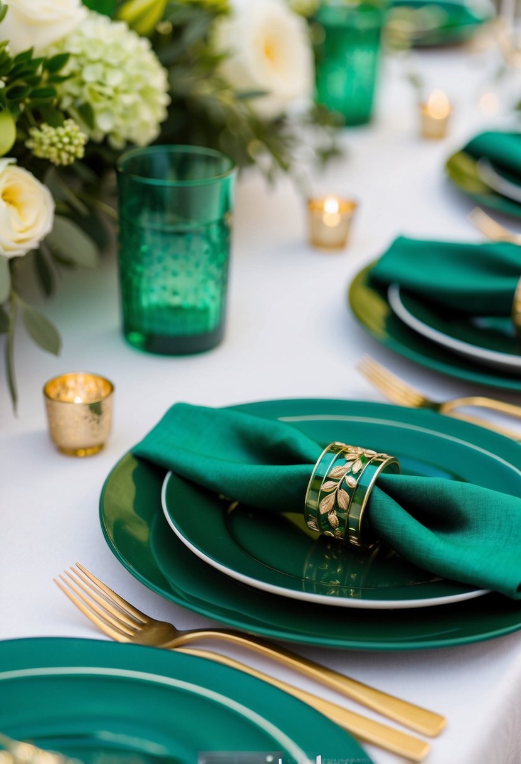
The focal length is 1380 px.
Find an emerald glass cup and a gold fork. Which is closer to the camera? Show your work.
Emerald glass cup: pixel (175, 247), depth ~ 84.2 cm
Gold fork: pixel (170, 636), depth ~ 60.5 cm
Depths: 60.5 < 84.2
Closer: gold fork
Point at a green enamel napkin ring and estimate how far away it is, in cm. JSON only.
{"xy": [344, 491], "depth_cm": 63.9}
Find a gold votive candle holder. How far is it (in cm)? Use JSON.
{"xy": [78, 412], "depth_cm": 73.2}
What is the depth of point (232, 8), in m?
1.022
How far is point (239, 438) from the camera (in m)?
0.718
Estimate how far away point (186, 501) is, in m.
0.673
